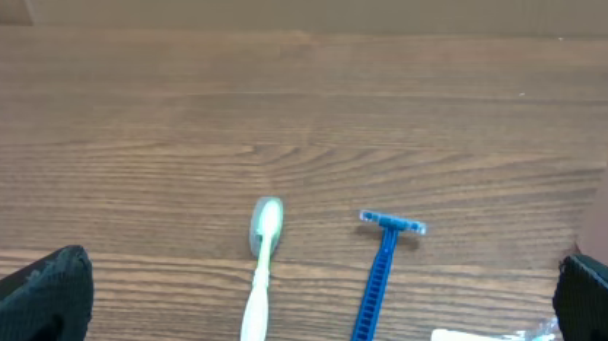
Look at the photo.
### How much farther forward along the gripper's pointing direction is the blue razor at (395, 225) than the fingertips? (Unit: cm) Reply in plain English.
The forward offset of the blue razor at (395, 225) from the gripper's fingertips along the approach axis is 17 cm.

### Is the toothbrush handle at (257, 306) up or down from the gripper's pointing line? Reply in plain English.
In the gripper frame, pointing straight at the toothbrush handle at (257, 306) requires the gripper to move down.

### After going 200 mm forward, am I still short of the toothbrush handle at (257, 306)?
no

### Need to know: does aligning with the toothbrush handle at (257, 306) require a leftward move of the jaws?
yes

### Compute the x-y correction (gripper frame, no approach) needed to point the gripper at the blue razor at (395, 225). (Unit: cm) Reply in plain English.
To line the gripper up with the blue razor at (395, 225) in its own frame, it should move 4 cm to the right and 14 cm down.

